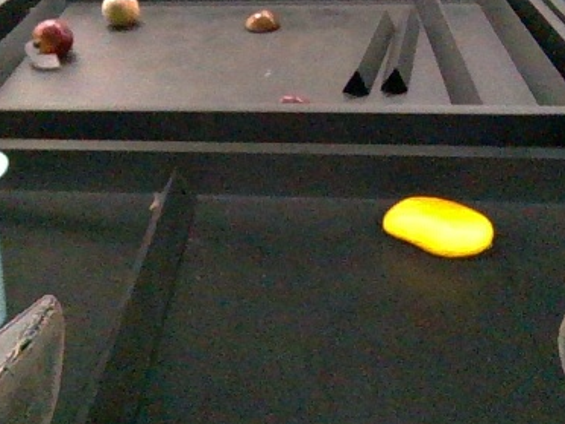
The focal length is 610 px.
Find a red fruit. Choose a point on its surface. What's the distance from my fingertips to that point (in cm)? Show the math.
Where the fingertips would meet: pixel (309, 322), depth ≈ 10.0 cm
Red fruit: pixel (50, 35), depth ≈ 124.5 cm
Forward = object depth − fingertip depth = 124.5 − 10.0 = 114.5 cm
Right of the fingertips ≈ -44.3 cm
Down from the fingertips ≈ -33.4 cm
Distance = √(forward² + right² + down²) = √(114.5² + (-44.3)² + (-33.4)²) = 127.2 cm
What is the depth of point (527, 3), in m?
1.257
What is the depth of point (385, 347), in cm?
60.6
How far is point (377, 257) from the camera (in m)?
0.710
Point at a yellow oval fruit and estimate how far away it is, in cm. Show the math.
Location: (445, 228)
Edge pixels: (389, 210), (490, 243)
Apparent size = √((490 − 389)² + (243 − 210)²) = 106 px
True size ≈ 12.2 cm
Distance = focal length × true size ÷ apparent size = 610 × 12.2 ÷ 106 = 70.2 cm
